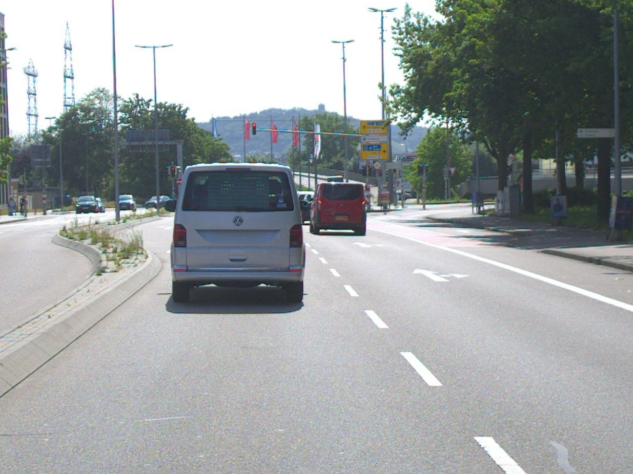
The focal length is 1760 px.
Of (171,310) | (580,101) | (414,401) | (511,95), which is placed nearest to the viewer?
(414,401)

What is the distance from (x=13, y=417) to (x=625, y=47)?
1525 inches

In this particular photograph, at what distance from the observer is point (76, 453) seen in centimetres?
1043

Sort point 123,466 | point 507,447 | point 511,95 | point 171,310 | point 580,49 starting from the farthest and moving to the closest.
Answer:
point 511,95 > point 580,49 > point 171,310 > point 507,447 > point 123,466

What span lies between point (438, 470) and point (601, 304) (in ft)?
48.8

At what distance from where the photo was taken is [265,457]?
1029 cm

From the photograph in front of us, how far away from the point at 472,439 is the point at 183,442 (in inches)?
71.9

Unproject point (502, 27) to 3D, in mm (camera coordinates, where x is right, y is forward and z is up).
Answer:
(6198, 58782, 6954)

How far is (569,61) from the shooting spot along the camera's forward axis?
57.9 meters

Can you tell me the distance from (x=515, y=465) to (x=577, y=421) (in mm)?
2044

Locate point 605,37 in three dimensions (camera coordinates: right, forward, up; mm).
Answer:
(9149, 55861, 6303)

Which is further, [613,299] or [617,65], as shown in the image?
[617,65]

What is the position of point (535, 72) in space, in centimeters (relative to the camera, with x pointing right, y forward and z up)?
(756, 6074, 564)

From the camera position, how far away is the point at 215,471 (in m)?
9.84

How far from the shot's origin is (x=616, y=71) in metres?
55.2

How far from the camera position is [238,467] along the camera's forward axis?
395 inches

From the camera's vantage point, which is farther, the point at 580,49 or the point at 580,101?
the point at 580,101

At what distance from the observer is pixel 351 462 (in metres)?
10.3

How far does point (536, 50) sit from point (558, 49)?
3437mm

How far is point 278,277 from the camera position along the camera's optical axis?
76.3ft

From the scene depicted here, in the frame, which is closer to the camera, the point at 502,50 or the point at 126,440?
the point at 126,440

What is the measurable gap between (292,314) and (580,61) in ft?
129

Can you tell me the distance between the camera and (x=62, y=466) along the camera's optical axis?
10.0m
